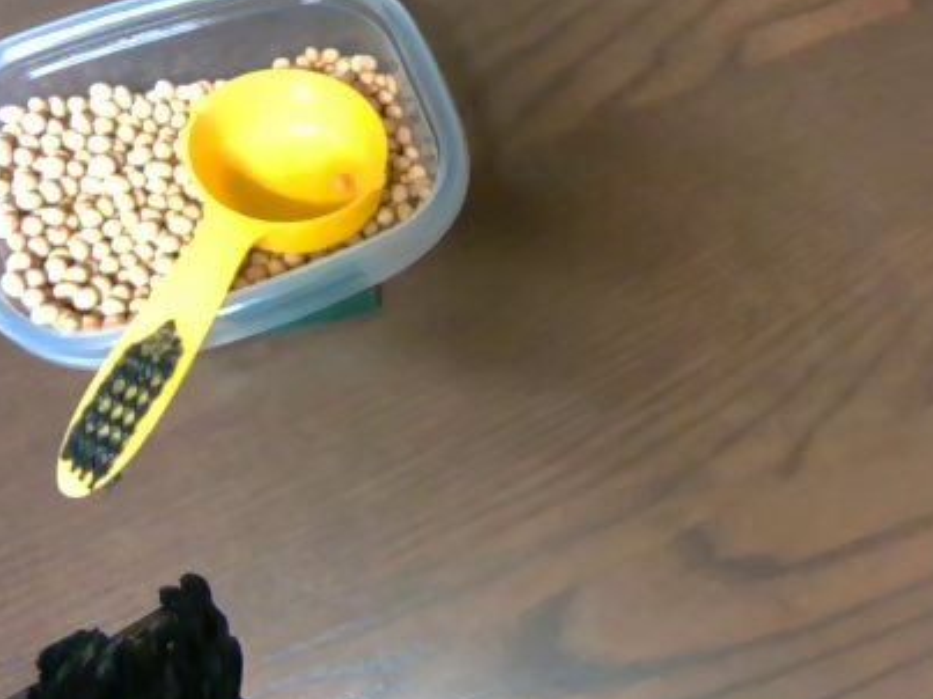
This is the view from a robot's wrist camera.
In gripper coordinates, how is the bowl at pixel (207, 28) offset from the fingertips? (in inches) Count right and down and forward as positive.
(-5.2, -2.8, 8.4)
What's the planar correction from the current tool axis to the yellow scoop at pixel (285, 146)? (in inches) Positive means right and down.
(-4.1, -1.3)
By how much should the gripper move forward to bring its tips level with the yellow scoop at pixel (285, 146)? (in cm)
19.7
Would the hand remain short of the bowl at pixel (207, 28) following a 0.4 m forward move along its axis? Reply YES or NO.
NO
